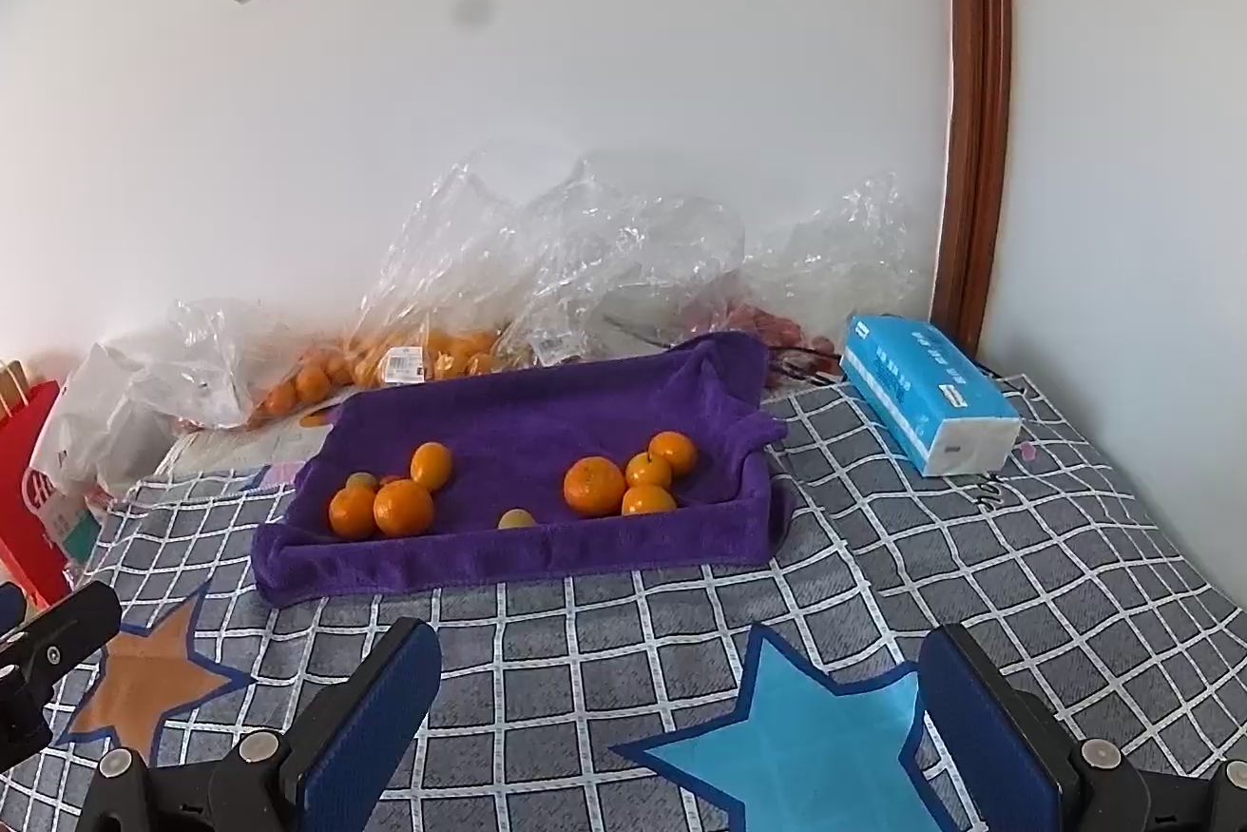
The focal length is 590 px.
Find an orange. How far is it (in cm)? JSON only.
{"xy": [592, 484], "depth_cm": 38.0}
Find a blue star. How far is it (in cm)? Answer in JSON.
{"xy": [814, 776], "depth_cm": 24.2}
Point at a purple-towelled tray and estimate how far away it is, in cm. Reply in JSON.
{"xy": [518, 428], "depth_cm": 48.1}
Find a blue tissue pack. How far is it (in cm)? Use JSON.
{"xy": [951, 419], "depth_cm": 37.9}
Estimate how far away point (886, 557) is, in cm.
34.8
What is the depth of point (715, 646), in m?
0.310
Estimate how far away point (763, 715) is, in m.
0.272
